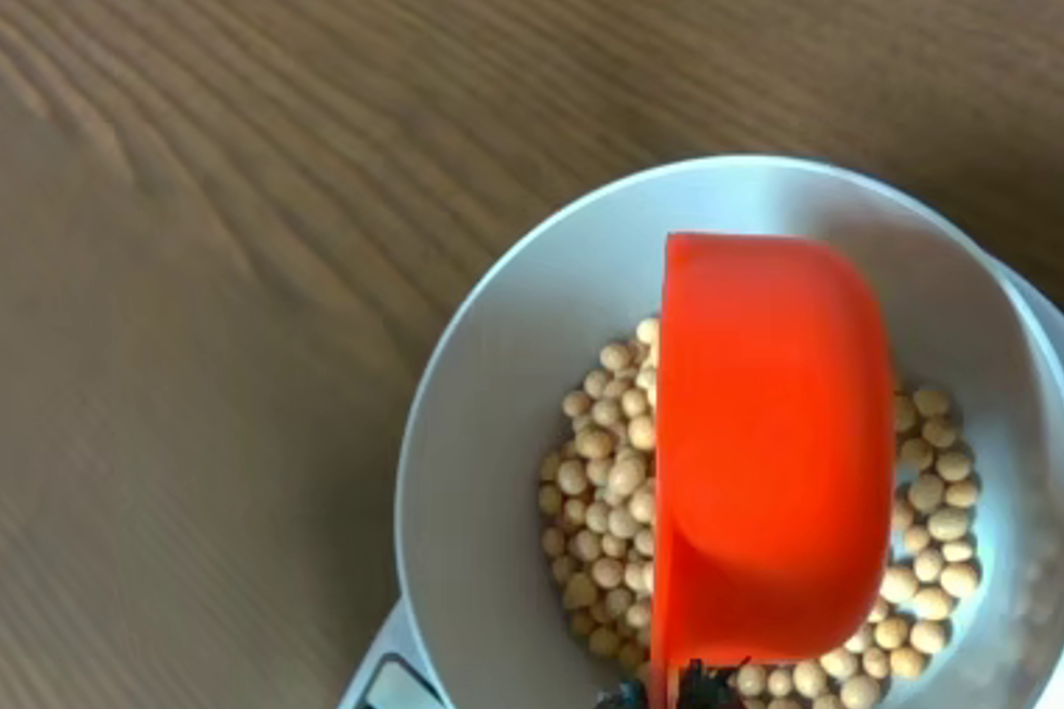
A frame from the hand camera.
For the scoop, is its width over 0.6 in?
=> Yes.
Report the longest visible dimension of the scoop. (in inches)
=> 2.0
Based on this photo, what's the distance between the scoop seen at (772, 344) and the bowl seen at (573, 283) in inches?
=> 3.4
From the camera's point of view, which is nearer: the bowl or the scoop?
=> scoop
